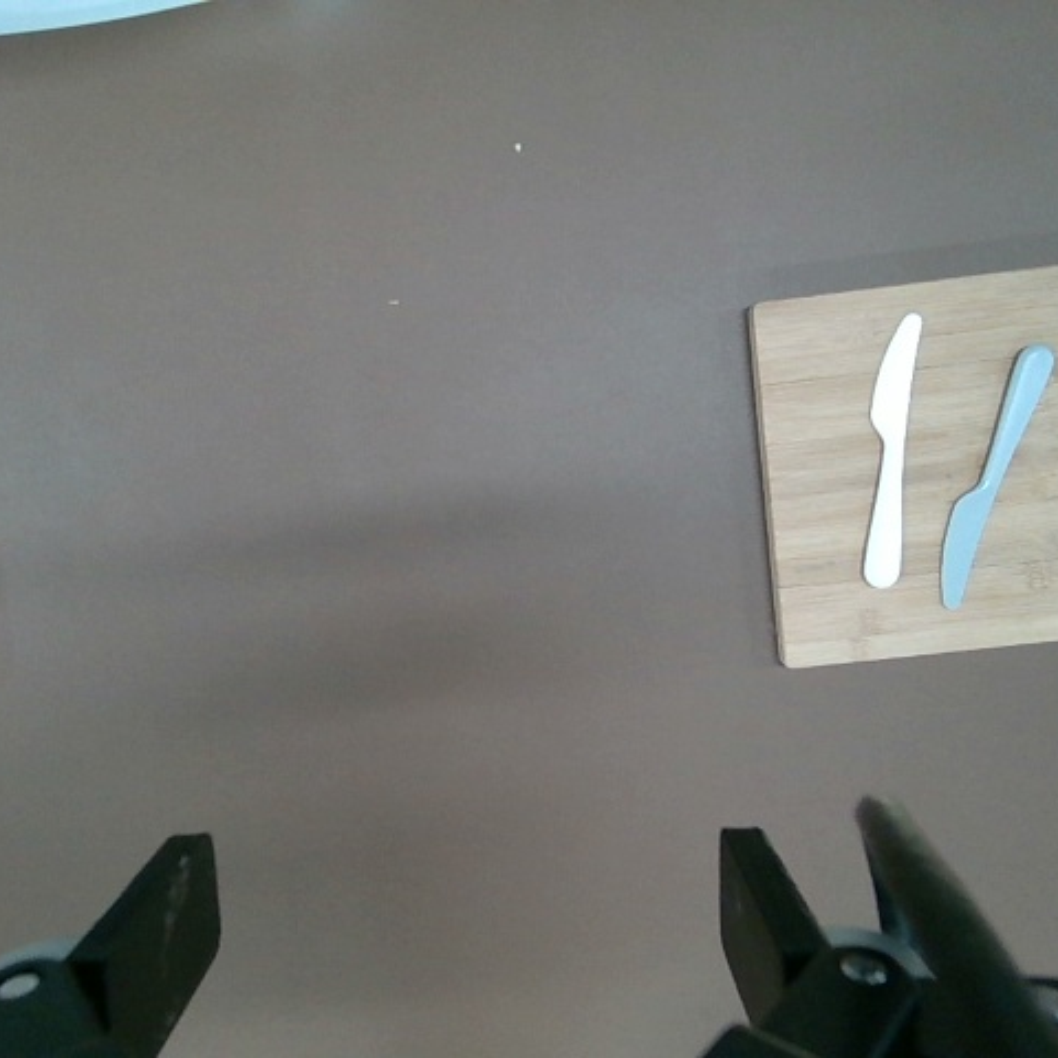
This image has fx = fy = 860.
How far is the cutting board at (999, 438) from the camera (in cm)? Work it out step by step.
Real size ≈ 23.7 cm
Edges: (982, 276), (1021, 642)
Size in the image = √((1021 − 982)² + (642 − 276)²) = 368 px
Depth = focal length × real size ÷ size in the image = 860 × 23.7 ÷ 368 = 55.4 cm
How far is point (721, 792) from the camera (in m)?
0.58
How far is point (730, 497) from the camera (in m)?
0.56
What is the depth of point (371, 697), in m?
0.59
